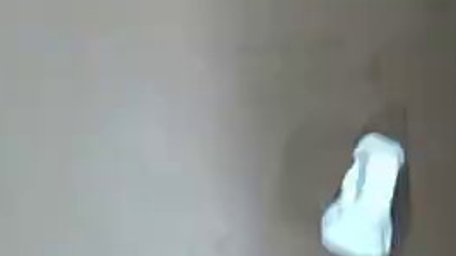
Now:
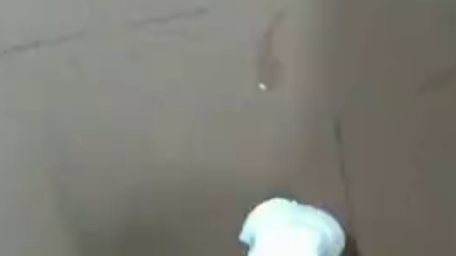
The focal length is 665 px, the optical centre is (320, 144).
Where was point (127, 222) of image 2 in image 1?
[296, 142]
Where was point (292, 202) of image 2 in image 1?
[384, 135]
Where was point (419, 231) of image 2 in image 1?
[444, 159]
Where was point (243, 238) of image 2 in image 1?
[356, 154]
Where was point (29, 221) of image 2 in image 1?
[245, 138]
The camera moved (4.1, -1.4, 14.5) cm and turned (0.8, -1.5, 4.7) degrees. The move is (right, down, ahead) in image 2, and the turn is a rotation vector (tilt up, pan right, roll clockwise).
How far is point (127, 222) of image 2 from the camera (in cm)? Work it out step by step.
In image 1: (296, 142)
Lens distortion: small
Corrected for the turn = (296, 142) rotated by (-0.8, 1.5, -4.7) degrees = (314, 153)
Disparity in x = 314 - 127 = 187 px
Pixels from centre = 314 - 320 = -6 px
Depth = (focal length * move right - pixels from centre * move ahead) / disparity = (665 * 4.1 - (-6) * 14.5) / 187 = (2726.5 - (-87)) / 187 = 2813.5 / 187 = 15.0 cm
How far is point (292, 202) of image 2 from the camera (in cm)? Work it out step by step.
In image 1: (384, 135)
Lens distortion: small
Corrected for the turn = (384, 135) rotated by (-0.8, 1.5, -4.7) degrees = (401, 138)
Disparity in x = 401 - 292 = 109 px
Pixels from centre = 401 - 320 = 81 px
Depth = (focal length * move right - pixels from centre * move ahead) / disparity = (665 * 4.1 - 81 * 14.5) / 109 = (2726.5 - 1174.5) / 109 = 1552 / 109 = 14.2 cm
